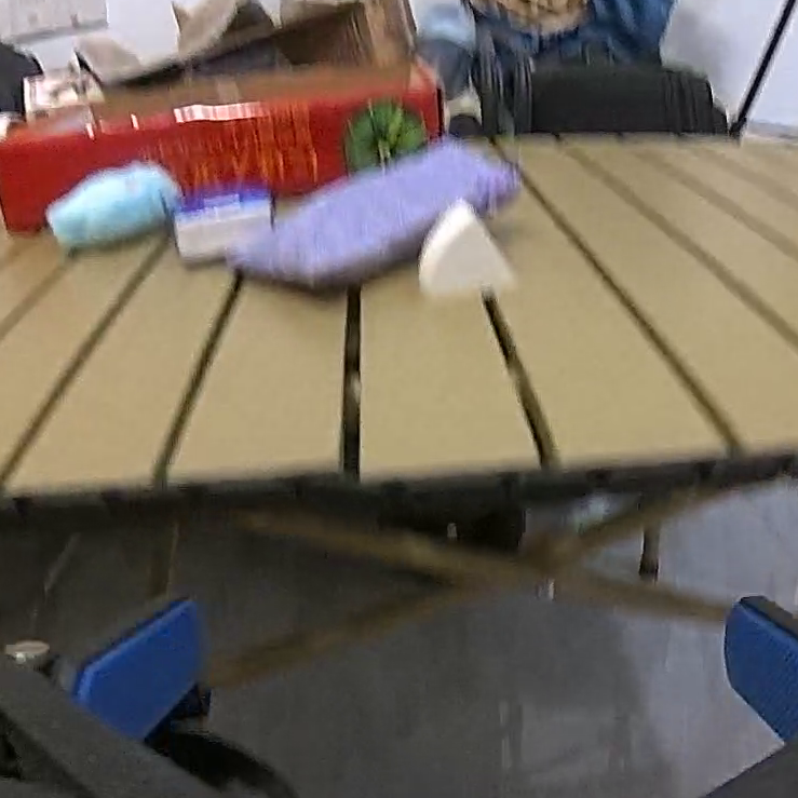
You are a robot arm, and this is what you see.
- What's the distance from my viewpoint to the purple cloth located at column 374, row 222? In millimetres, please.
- Approximately 370 millimeters.
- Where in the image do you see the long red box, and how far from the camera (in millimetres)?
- column 215, row 147, 502 millimeters
